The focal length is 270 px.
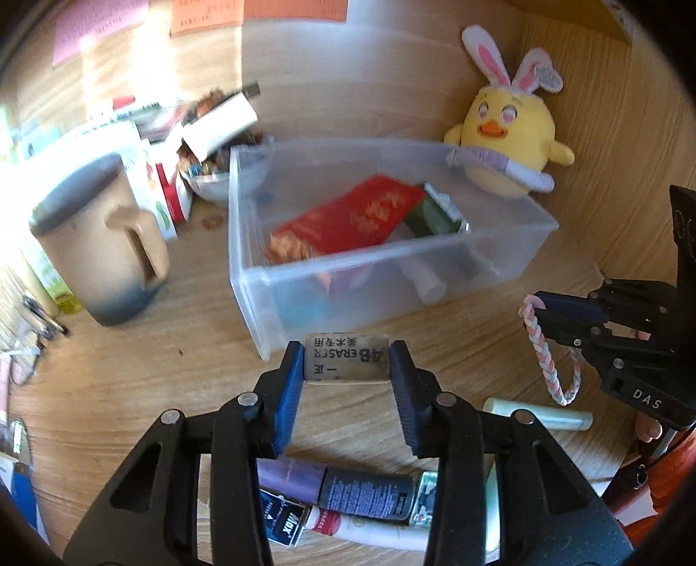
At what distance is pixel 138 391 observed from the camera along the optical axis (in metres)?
0.131

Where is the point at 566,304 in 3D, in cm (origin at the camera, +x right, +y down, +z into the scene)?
(14.0, 1.4, 12.9)

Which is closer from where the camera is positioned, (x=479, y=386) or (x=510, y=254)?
(x=479, y=386)

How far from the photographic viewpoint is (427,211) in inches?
8.59

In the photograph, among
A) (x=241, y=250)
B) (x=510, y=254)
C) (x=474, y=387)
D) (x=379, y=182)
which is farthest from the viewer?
(x=379, y=182)

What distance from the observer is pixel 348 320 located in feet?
0.570

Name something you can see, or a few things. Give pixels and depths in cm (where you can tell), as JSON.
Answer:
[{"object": "clear plastic bin", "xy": [391, 257]}, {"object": "red booklet", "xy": [357, 215], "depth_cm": 19.5}, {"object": "wooden desk", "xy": [130, 348], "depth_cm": 15.1}]

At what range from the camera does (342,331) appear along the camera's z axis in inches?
7.22

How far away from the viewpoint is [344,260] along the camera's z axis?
12.3 cm

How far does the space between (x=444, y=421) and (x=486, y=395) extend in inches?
4.48

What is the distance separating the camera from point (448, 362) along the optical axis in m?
0.173

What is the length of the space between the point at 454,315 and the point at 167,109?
1.019 ft

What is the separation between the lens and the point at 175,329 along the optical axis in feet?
0.554

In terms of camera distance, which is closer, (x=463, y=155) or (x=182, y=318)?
(x=182, y=318)

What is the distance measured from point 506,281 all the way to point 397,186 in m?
0.143

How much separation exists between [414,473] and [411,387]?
8.3 cm

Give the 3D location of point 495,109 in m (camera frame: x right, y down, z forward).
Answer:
(0.204, -0.237, 0.271)

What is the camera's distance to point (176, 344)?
6.34 inches
